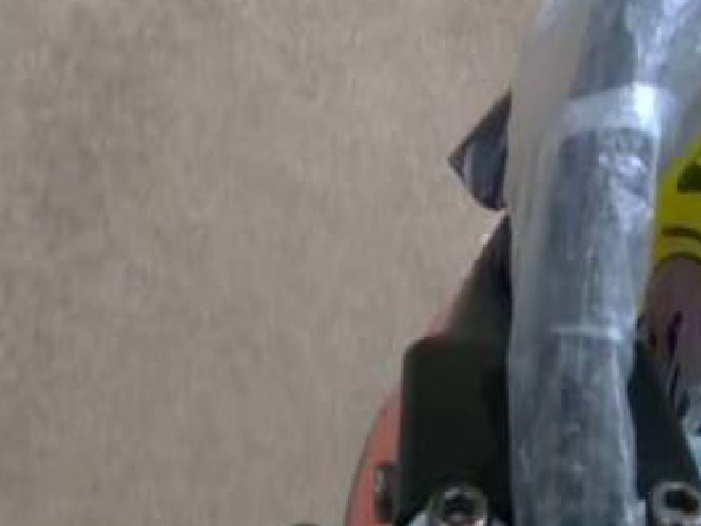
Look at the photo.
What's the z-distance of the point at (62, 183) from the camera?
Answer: 48.0 cm.
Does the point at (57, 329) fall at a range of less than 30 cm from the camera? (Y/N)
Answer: N.
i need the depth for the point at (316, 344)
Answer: 47.3 cm.
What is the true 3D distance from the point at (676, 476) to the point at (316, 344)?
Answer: 38.4 cm.
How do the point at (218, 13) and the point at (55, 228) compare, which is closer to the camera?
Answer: The point at (55, 228).
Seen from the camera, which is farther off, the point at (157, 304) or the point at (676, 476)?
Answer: The point at (157, 304).
